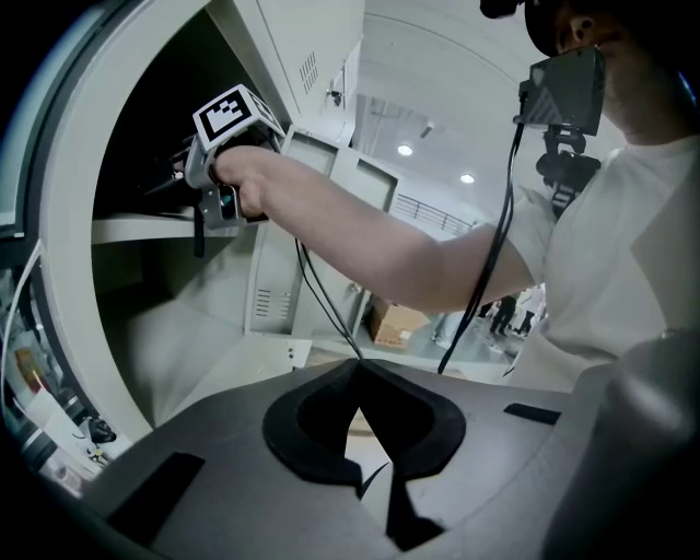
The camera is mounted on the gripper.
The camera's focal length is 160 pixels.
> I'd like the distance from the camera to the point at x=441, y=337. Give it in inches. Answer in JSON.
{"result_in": 77.5}
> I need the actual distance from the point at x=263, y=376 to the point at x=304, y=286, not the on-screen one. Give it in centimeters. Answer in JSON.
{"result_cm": 36.9}
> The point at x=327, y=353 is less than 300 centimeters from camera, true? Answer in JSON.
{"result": true}
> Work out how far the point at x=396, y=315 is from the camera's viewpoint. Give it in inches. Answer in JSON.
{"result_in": 62.9}
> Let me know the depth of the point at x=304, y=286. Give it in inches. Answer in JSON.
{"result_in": 13.1}
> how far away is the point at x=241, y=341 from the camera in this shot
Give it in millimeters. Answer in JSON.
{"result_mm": 287}
